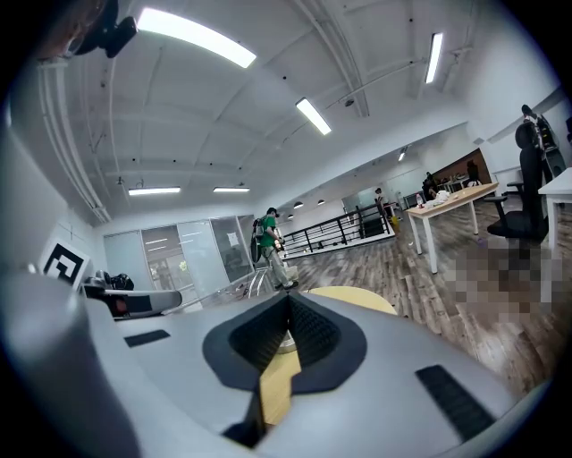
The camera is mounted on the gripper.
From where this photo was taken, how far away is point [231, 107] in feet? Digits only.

7.2

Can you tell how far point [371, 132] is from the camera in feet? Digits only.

9.4

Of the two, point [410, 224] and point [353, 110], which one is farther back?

point [410, 224]

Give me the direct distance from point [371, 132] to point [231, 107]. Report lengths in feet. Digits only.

11.5

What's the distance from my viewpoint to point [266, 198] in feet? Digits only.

17.8

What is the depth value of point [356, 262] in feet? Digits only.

8.3

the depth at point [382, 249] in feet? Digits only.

8.6

